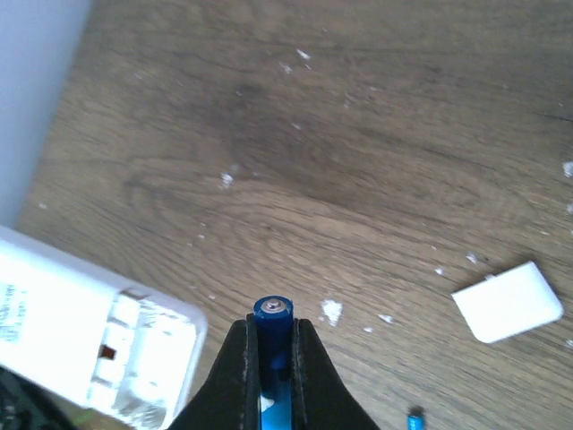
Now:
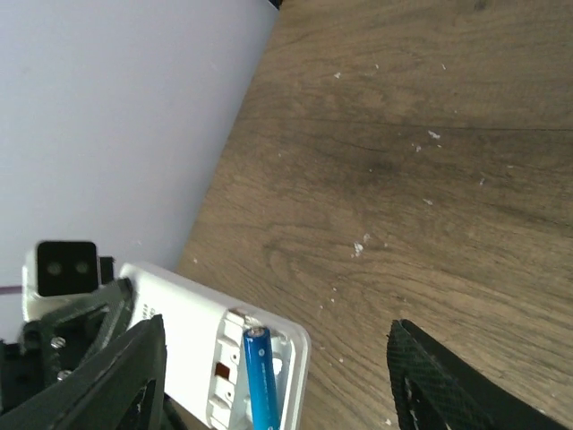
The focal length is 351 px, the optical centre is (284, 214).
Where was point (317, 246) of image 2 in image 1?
[183, 180]
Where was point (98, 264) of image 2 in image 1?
out of view
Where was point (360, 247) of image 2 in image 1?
[229, 178]
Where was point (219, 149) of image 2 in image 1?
[66, 70]
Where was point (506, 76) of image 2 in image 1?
out of view
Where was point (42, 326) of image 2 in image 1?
moved
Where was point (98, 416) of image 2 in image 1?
on the gripper
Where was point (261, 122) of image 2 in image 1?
[115, 36]
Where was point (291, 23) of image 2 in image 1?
out of view
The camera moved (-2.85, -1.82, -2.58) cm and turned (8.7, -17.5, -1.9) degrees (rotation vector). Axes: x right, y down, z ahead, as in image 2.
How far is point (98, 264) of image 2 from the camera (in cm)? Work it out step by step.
Match in image 1: out of view, so can't triangulate
Depth ≈ 26.8 cm
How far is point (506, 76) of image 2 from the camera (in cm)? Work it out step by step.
Match in image 1: out of view, so can't triangulate
Depth ≈ 31.8 cm
